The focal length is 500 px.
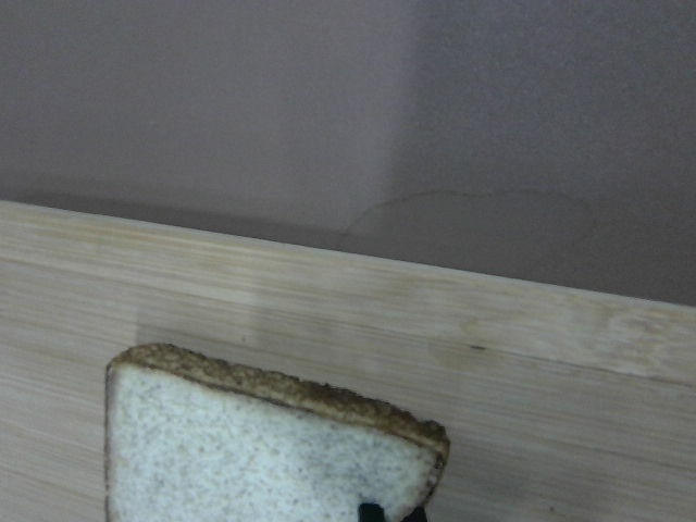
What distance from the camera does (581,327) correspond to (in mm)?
135

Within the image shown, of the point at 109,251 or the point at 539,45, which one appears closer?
the point at 539,45

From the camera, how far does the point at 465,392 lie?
145 mm

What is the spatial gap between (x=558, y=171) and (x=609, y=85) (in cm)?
2.7

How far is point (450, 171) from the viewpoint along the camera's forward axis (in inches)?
6.13

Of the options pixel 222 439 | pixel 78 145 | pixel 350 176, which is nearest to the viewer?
pixel 222 439

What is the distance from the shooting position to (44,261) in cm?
18.2

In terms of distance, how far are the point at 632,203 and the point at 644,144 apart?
17mm

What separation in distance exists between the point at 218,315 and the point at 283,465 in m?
0.052

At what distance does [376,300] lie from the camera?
0.150 m

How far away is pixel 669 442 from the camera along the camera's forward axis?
0.435 ft

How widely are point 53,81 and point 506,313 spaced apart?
0.184 metres

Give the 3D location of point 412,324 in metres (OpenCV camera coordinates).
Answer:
(0.019, 0.019, 0.147)

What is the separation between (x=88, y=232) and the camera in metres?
0.175

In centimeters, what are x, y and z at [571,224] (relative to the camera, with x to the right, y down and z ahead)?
(6.6, -1.0, 14.9)

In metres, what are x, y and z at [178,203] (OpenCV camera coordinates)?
(-0.062, -0.020, 0.183)

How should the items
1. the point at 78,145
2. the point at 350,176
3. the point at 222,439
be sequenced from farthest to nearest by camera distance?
the point at 78,145, the point at 350,176, the point at 222,439

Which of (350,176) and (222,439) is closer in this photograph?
(222,439)

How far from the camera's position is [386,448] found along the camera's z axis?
0.444ft

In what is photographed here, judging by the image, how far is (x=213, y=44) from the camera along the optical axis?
0.561 ft

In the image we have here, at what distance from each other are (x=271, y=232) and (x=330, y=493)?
0.085 m

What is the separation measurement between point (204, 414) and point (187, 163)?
0.289 ft

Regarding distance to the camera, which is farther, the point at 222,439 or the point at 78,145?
the point at 78,145
